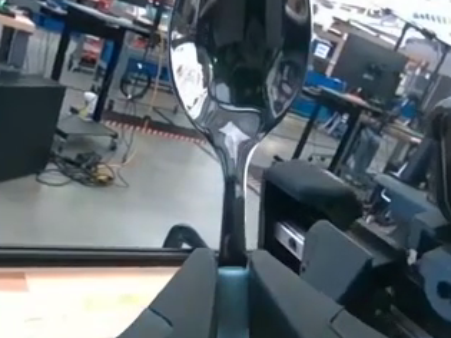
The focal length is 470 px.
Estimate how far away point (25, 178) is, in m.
2.729
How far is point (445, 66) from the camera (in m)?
4.803
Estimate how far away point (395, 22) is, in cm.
493.3
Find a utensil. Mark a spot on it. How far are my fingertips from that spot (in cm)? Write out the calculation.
Where the fingertips would meet: pixel (231, 270), depth ≈ 11.0 cm
Utensil: pixel (239, 25), depth ≈ 10.4 cm
Ahead = object depth - fingertip depth = 10.4 - 11.0 = -0.6 cm
Right of the fingertips ≈ 0.1 cm
Down from the fingertips ≈ -5.6 cm
Distance = √(ahead² + right² + down²) = √((-0.6)² + 0.1² + (-5.6)²) = 5.6 cm
